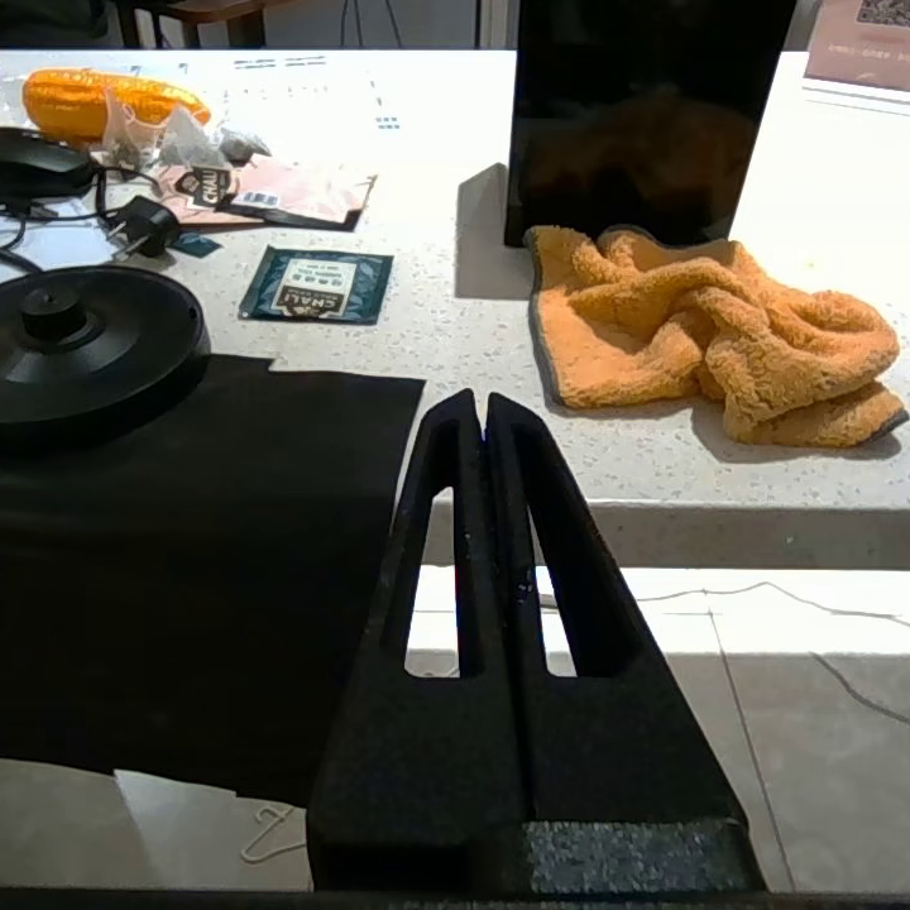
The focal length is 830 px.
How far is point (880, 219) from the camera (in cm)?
49.4
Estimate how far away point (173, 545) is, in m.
0.30
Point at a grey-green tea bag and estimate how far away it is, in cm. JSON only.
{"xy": [311, 282], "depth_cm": 43.4}
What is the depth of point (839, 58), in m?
0.66
